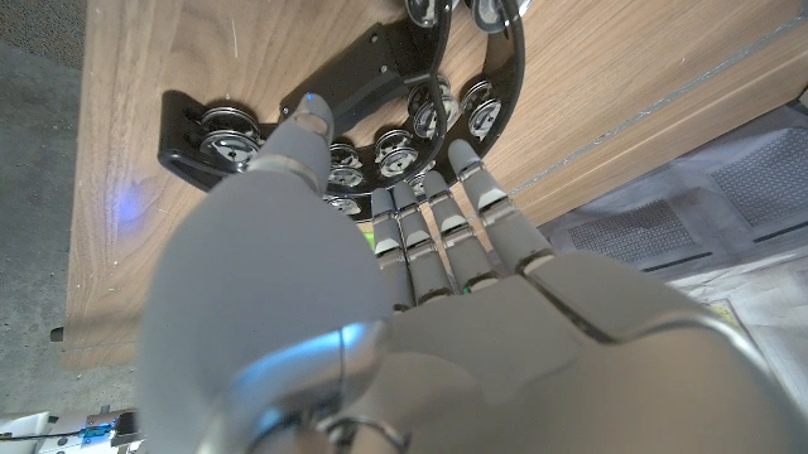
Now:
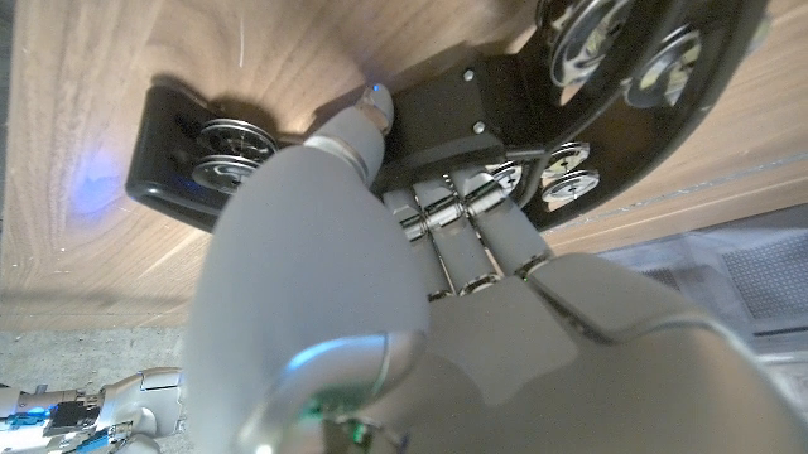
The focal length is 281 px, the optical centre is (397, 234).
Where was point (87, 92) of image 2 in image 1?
[132, 100]
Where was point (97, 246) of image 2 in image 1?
[142, 255]
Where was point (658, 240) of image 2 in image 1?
[648, 174]
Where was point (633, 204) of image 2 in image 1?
[603, 136]
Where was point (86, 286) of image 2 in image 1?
[134, 305]
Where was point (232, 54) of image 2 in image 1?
[229, 48]
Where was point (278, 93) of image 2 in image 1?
[266, 76]
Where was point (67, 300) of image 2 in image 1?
[119, 325]
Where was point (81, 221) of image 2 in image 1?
[129, 228]
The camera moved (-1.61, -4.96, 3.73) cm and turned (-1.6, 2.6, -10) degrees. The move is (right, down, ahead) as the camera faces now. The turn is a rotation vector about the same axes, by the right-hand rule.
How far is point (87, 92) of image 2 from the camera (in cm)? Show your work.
In image 1: (132, 100)
Lens distortion: small, but non-square pixels can throw off triangulation
Depth ≈ 12.5 cm
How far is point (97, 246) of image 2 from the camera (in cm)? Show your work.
In image 1: (142, 255)
Lens distortion: small
With the camera's turn undone = (142, 255) rotated by (1.6, -2.6, 10) degrees = (119, 200)
Parallax in y = 200 - 246 = -46 px
Pixels from centre = 200 - 234 = -34 px
Depth = (focal length × move down - pixels from centre × move ahead) / parallax = (281 × (-4.96) - (-34) × 3.73) / (-46) = (-1393.76 - (-126.82)) / (-46) = -1266.94 / (-46) = 27.5 cm
